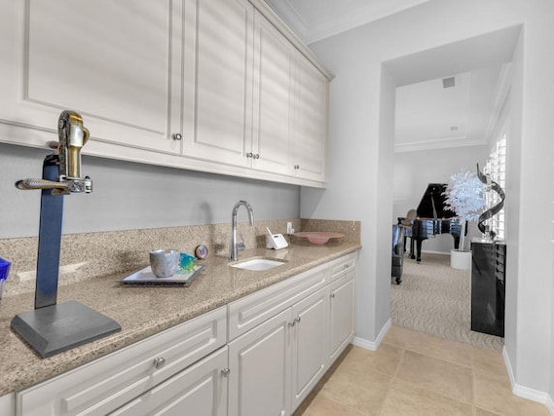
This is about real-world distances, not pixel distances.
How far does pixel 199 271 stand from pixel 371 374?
1.60 metres

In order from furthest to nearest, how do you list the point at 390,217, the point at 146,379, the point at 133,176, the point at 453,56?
the point at 390,217 > the point at 453,56 > the point at 133,176 > the point at 146,379

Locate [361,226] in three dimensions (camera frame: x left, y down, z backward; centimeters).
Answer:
(-74, 16, -252)

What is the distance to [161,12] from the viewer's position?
1.22 m

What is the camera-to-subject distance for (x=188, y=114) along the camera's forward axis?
1.35 metres

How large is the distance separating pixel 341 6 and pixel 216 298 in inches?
104

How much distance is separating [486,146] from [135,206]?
7.82 metres

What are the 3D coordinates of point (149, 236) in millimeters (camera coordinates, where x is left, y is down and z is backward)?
(672, 149, -1518)

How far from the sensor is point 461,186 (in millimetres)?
5785

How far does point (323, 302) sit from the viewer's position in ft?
6.23

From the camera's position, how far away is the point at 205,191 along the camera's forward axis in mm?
1880

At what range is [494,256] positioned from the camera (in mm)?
2745

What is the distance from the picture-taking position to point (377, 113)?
2.44 m

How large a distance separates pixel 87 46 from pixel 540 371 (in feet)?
9.79

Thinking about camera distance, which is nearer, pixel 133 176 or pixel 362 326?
pixel 133 176

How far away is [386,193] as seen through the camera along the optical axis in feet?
8.71

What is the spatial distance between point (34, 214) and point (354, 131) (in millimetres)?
2285

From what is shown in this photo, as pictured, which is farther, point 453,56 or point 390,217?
point 390,217

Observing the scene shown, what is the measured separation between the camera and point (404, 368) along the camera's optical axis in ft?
7.19

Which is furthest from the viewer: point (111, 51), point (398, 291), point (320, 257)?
point (398, 291)

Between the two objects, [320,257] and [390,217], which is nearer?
[320,257]

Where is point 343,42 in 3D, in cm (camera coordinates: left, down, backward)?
(-61, -153, -265)

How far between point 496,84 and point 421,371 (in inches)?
151
